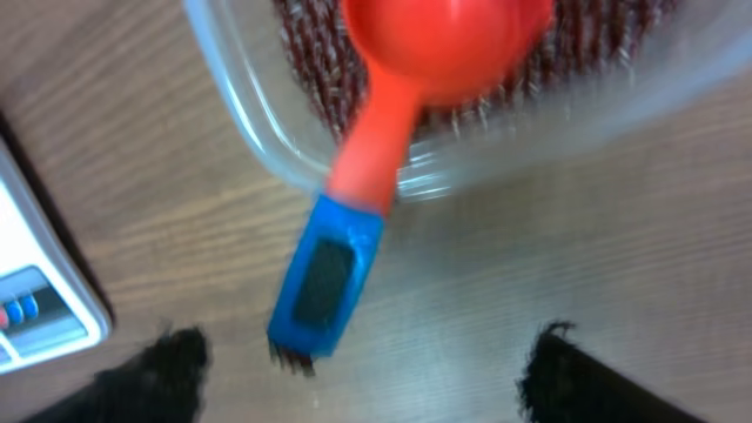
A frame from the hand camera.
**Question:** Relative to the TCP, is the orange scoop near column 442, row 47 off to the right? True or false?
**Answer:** true

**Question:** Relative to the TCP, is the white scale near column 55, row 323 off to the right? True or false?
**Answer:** false

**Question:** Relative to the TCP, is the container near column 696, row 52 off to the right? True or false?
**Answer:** true

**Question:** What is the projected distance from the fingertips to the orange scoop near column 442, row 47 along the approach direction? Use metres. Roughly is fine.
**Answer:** 0.07 m

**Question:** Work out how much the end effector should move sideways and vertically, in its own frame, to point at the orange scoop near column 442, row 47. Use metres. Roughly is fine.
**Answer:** right: 0.02 m and up: 0.07 m

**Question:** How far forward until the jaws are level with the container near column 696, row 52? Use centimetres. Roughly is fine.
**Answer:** 10 cm

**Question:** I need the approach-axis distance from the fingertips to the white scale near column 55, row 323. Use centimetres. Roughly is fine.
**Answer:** 12 cm

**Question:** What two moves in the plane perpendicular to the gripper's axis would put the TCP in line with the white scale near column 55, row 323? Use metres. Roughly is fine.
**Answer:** left: 0.20 m and down: 0.09 m

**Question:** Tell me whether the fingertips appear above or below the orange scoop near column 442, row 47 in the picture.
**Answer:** below

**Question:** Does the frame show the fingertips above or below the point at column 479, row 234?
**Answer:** below

